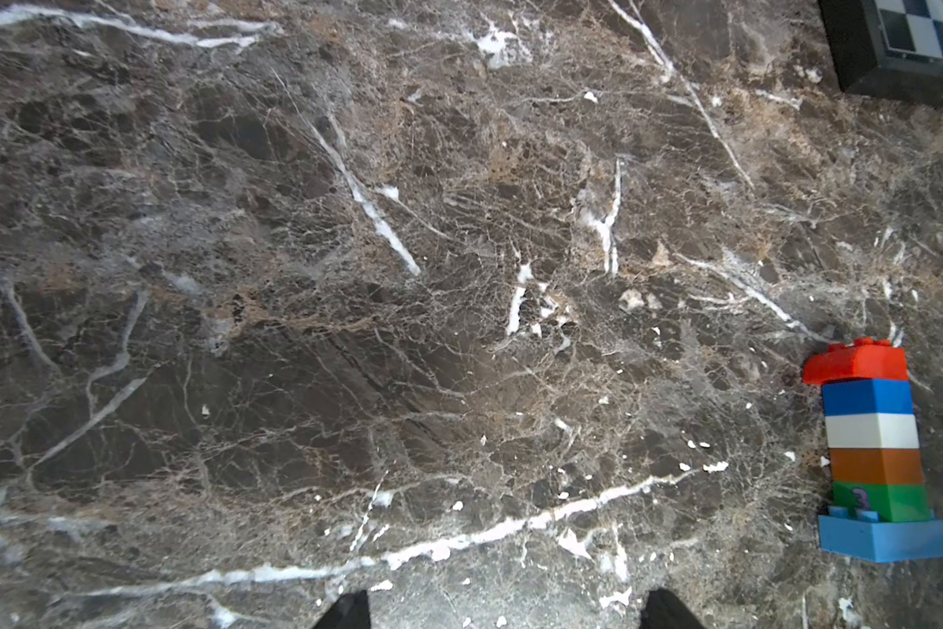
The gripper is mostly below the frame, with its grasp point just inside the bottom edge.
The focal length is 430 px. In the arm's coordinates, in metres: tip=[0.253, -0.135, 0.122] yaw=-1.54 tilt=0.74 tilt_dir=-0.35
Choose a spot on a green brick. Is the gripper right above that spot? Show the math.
Green brick: pixel (902, 505)
Going straight down, the gripper lands at: (423, 533)
Error right in the picture ≈ 0.266 m
Error up in the picture ≈ 0.005 m
Picture right, in the arm's axes = (cos(yaw), sin(yaw)) = (cos(-1.54), sin(-1.54)) = (0.031, -1.000)
Picture up, in the arm's axes = (-sin(yaw), cos(yaw)) = (1.000, 0.031)
Move = error right × picture right + error up × picture up = 0.266 × (0.031, -1.000) + 0.005 × (1.000, 0.031) = (0.013, -0.266) m
Goal = tip + move = (0.253, -0.135) + (0.013, -0.266) = (0.266, -0.401) m
Distance to move = √(0.013² + (-0.266)²) = 0.266 m
Lined up (within 0.02 m)? 0.266 ≥ 0.02, so no
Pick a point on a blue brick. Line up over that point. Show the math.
Blue brick: pixel (867, 396)
Going straight down, the gripper lands at: (423, 533)
Error right in the picture ≈ 0.257 m
Error up in the picture ≈ 0.064 m
Picture right, in the arm's axes = (cos(yaw), sin(yaw)) = (cos(-1.54), sin(-1.54)) = (0.031, -1.000)
Picture up, in the arm's axes = (-sin(yaw), cos(yaw)) = (1.000, 0.031)
Move = error right × picture right + error up × picture up = 0.257 × (0.031, -1.000) + 0.064 × (1.000, 0.031) = (0.072, -0.255) m
Goal = tip + move = (0.253, -0.135) + (0.072, -0.255) = (0.325, -0.390) m
Distance to move = √(0.072² + (-0.255)²) = 0.265 m
Lined up to begin with (within 0.02 m)? 0.265 ≥ 0.02, so no
